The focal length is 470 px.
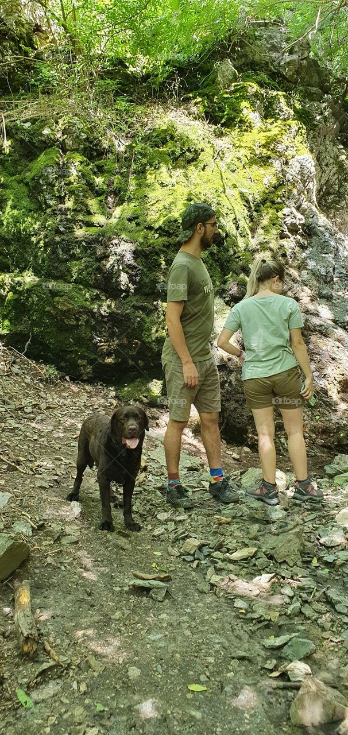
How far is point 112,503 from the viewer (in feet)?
14.4

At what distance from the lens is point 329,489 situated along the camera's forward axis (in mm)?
4621

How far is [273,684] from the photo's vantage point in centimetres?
220

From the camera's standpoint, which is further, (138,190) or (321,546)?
(138,190)

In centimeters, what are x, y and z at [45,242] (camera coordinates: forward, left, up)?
(676, 184, 179)

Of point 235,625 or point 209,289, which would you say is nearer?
point 235,625

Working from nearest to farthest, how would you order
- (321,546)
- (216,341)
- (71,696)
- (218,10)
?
(71,696)
(321,546)
(216,341)
(218,10)

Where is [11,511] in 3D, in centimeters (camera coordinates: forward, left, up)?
(364, 125, -111)

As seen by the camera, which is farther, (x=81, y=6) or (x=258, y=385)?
(x=81, y=6)

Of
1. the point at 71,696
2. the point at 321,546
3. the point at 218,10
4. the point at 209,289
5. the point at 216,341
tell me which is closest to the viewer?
the point at 71,696

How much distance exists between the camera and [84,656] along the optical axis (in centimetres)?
235

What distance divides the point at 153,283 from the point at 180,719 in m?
5.39

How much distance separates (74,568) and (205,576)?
884 millimetres

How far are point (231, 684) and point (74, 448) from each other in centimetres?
339

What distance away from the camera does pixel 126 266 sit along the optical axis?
21.8ft

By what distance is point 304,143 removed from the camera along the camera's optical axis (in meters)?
8.55

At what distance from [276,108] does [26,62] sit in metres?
4.35

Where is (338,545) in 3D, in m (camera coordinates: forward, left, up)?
(3.44, -1.20, -1.30)

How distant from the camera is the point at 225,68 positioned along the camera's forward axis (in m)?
8.38

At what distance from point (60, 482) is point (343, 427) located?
12.0 ft

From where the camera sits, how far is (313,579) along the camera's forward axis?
3105 millimetres

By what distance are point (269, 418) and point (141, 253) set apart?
11.5 feet

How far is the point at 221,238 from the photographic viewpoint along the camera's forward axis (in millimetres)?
6887
